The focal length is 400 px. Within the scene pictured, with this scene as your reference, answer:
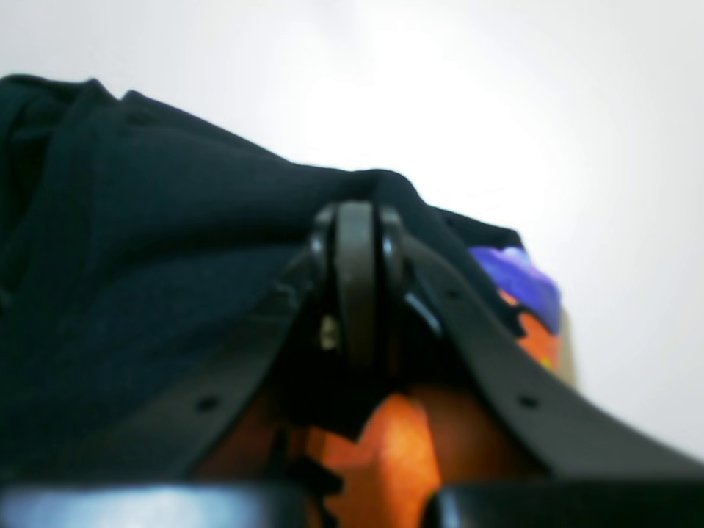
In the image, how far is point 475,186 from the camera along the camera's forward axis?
0.128 meters

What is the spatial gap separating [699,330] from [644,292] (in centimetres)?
1.5

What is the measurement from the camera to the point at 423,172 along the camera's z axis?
0.449 feet

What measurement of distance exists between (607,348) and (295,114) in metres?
0.138

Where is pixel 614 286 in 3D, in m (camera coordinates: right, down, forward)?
(0.071, 0.006, 0.105)

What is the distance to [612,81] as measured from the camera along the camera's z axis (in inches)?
4.85

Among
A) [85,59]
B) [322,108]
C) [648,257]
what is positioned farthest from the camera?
[85,59]

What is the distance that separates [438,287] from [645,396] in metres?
0.062

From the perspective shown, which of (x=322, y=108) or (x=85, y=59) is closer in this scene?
(x=322, y=108)

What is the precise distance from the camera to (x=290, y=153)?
15.9 cm

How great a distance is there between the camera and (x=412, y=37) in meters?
0.157

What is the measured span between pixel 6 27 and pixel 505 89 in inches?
13.43

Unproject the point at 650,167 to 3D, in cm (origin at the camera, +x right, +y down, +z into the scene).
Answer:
(8.6, -2.8, 11.1)

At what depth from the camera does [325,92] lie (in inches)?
6.44

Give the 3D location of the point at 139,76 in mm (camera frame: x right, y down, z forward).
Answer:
(-109, -97, 211)

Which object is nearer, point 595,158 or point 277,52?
point 595,158

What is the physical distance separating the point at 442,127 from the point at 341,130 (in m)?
0.039

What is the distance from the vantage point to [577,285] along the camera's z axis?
10.8 cm

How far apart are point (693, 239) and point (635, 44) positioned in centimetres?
6.8

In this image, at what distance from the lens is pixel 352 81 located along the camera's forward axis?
161mm

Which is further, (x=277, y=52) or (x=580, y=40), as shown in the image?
(x=277, y=52)

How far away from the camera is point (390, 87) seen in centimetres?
15.3

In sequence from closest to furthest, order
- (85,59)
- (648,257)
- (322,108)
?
(648,257) → (322,108) → (85,59)
